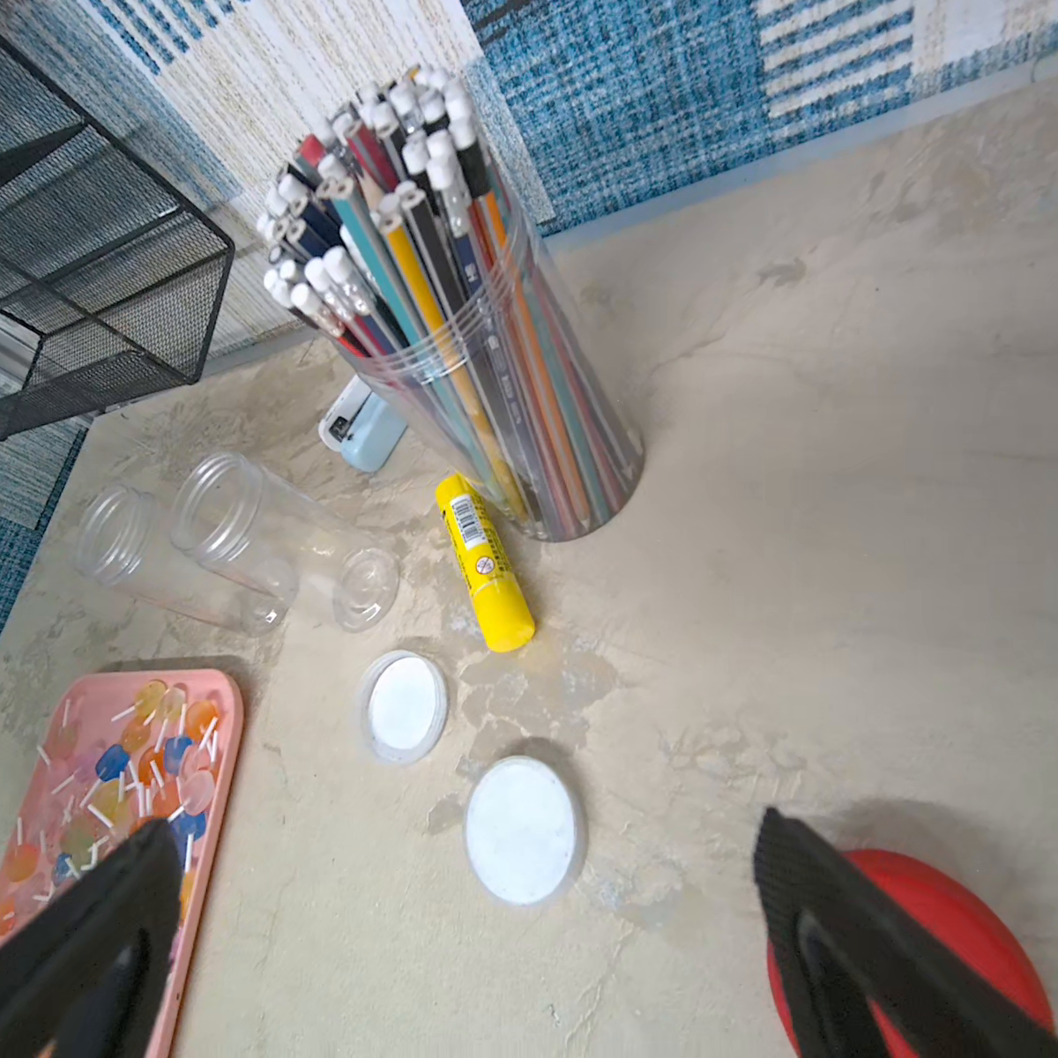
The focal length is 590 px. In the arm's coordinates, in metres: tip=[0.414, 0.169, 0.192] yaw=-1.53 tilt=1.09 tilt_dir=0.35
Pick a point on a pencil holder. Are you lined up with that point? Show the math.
Pencil holder: at (496, 391)
Where the gripper would land if lowered straight down: (708, 891)
Gap right in the image ≈ -0.025 m
Gap up in the image ≈ 0.152 m
Image right, in the arm's axes = (cos(yaw), sin(yaw)) = (cos(-1.53), sin(-1.53)) = (0.041, -0.999)
Image up, in the arm's axes = (-sin(yaw), cos(yaw)) = (0.999, 0.041)
Move = gap right × image right + gap up × image up = -0.025 × (0.041, -0.999) + 0.152 × (0.999, 0.041) = (0.151, 0.031) m
New position = tip + move = (0.414, 0.169) + (0.151, 0.031) = (0.565, 0.200) m
Distance to move = √(0.151² + 0.031²) = 0.154 m
Lined up (within 0.02 m)? 0.154 ≥ 0.02, so no
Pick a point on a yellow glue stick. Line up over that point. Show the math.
Yellow glue stick: at (496, 597)
Where the gripper would land if lowered straight down: (708, 891)
Gap right in the image ≈ -0.073 m
Gap up in the image ≈ 0.119 m
Image right, in the arm's axes = (cos(yaw), sin(yaw)) = (cos(-1.53), sin(-1.53)) = (0.041, -0.999)
Image up, in the arm's axes = (-sin(yaw), cos(yaw)) = (0.999, 0.041)
Move = gap right × image right + gap up × image up = -0.073 × (0.041, -0.999) + 0.119 × (0.999, 0.041) = (0.116, 0.078) m
New position = tip + move = (0.414, 0.169) + (0.116, 0.078) = (0.530, 0.247) m
Distance to move = √(0.116² + 0.078²) = 0.140 m
Lined up already (within 0.02 m)? 0.140 ≥ 0.02, so no
